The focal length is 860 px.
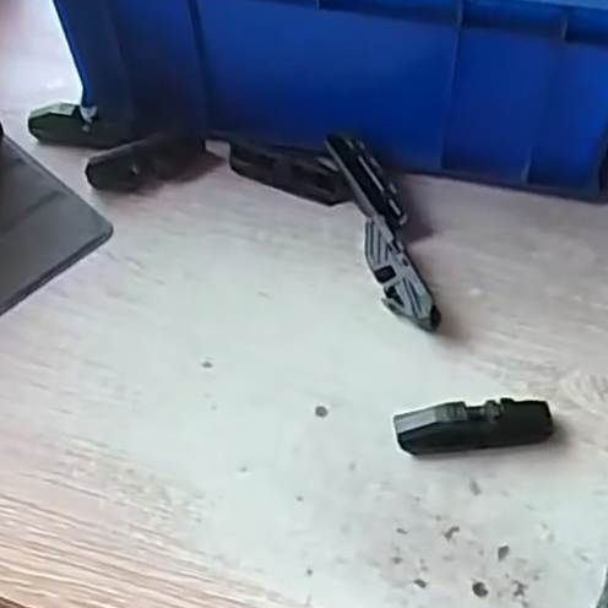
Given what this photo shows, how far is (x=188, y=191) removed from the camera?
525 millimetres

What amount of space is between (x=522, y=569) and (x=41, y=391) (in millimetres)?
252

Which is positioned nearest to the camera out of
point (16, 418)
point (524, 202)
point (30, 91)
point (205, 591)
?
point (205, 591)

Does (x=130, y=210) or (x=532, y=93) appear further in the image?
(x=130, y=210)

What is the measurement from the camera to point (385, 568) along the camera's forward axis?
37.9 cm

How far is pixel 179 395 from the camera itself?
1.429ft

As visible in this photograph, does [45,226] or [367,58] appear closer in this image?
[367,58]

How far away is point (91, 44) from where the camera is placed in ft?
1.70

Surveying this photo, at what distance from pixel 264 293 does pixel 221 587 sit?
16.8cm

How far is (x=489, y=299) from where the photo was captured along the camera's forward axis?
46.7cm

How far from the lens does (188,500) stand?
15.80 inches

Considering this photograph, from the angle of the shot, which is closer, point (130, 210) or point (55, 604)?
point (55, 604)

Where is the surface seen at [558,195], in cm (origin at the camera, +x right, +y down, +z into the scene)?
(14.6, -6.2, 50.7)

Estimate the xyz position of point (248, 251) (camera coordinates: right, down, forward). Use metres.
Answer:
(-0.032, -0.030, 0.494)

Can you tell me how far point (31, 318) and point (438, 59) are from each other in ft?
0.84

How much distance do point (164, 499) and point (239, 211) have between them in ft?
0.61

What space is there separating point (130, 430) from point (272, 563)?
100mm

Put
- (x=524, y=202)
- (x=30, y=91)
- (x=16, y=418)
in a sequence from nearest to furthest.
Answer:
1. (x=16, y=418)
2. (x=524, y=202)
3. (x=30, y=91)

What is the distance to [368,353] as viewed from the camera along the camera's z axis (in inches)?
17.66

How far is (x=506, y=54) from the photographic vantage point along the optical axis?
44.8 centimetres

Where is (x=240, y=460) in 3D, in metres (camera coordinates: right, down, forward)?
(-0.031, 0.076, 0.414)

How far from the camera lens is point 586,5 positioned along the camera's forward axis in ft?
1.36

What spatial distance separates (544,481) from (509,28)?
0.719ft
